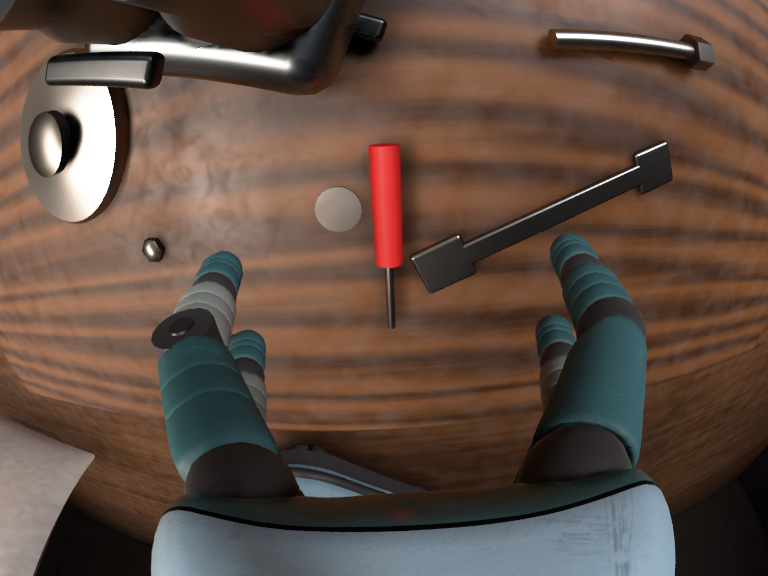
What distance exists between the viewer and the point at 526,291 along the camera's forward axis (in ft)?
1.046

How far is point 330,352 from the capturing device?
360 mm

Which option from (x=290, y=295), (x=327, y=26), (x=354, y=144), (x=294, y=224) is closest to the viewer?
(x=327, y=26)

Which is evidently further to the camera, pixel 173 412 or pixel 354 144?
pixel 354 144

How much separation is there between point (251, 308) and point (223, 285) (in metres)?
0.250

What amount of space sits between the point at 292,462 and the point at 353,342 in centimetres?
31.3

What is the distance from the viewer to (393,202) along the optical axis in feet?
0.831

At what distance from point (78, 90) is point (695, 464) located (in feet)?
6.405

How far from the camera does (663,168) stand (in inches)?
9.32

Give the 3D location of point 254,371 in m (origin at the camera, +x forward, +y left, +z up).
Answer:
(0.117, 0.048, -0.031)

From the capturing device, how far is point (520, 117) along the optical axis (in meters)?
0.235

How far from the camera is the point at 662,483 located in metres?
0.862

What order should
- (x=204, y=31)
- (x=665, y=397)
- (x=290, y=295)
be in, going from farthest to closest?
(x=665, y=397) → (x=290, y=295) → (x=204, y=31)

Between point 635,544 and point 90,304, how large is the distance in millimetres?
528

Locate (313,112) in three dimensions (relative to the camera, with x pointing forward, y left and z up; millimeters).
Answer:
(237, 56, 138)

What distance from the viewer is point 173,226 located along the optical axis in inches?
11.16

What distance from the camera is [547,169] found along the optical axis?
0.256 m

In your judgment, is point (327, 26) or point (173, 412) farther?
point (327, 26)

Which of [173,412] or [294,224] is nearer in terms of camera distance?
[173,412]

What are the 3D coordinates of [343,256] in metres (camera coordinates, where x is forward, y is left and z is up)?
(0.301, 0.037, 0.028)

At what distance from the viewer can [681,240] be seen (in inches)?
11.12

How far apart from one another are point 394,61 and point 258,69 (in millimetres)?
107

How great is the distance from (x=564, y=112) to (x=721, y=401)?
1.047 m
